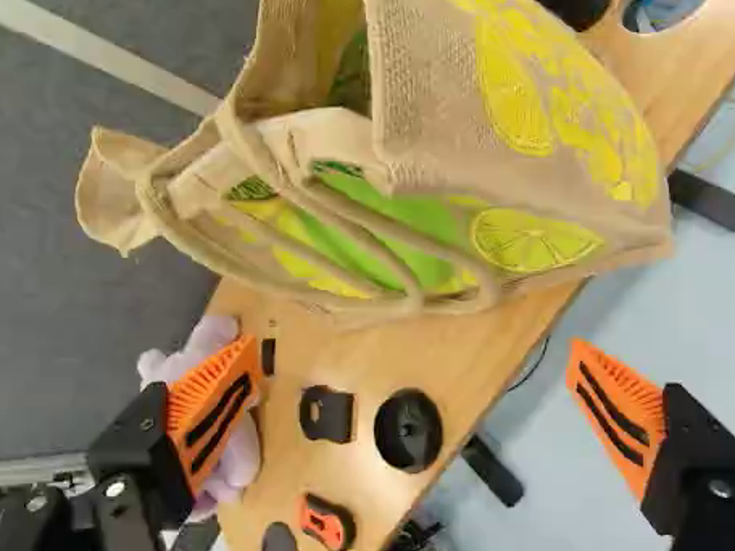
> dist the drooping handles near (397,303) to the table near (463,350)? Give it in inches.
3.8 inches
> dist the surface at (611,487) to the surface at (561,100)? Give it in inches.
40.6 inches
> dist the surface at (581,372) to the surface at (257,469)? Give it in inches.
24.2 inches
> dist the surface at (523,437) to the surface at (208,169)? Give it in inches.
41.7 inches
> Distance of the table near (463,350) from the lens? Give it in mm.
430 millimetres
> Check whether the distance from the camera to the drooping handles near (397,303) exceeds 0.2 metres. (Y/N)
Y
